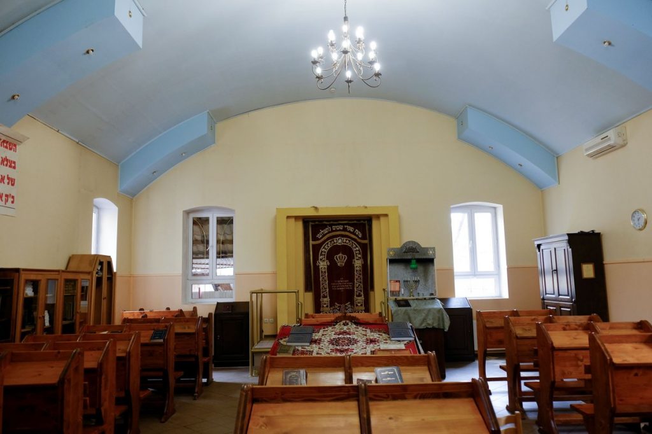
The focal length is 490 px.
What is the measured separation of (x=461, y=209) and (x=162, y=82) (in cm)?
553

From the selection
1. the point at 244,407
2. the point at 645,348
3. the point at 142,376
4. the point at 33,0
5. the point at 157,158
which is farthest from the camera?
the point at 157,158

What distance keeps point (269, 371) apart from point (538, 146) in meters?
6.62

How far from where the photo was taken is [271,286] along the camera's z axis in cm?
842

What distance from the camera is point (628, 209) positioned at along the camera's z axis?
20.6ft

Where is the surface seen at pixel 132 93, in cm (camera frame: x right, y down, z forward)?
(-251, -161, 633)

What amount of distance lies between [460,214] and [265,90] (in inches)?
162

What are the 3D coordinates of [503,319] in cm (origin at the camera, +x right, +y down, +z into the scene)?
(198, 114, 542)

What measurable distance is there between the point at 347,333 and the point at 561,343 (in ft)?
6.35

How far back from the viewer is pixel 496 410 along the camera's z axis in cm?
495

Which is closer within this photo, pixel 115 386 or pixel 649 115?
pixel 115 386

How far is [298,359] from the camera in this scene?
10.6 ft

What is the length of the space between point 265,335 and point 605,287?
526 centimetres

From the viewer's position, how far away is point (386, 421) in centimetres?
210

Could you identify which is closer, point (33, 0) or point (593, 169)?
point (33, 0)

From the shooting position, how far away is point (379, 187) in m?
8.66

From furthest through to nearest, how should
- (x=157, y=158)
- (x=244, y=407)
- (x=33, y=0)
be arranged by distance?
(x=157, y=158)
(x=33, y=0)
(x=244, y=407)

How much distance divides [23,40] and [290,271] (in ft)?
17.1

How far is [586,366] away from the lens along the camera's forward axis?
3.72 meters

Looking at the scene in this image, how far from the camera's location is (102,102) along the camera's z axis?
6.14 m

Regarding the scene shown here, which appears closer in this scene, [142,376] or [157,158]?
[142,376]

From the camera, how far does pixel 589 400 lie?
4.39 metres

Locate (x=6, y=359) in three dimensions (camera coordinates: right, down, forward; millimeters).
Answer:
(-2027, 907, 3098)
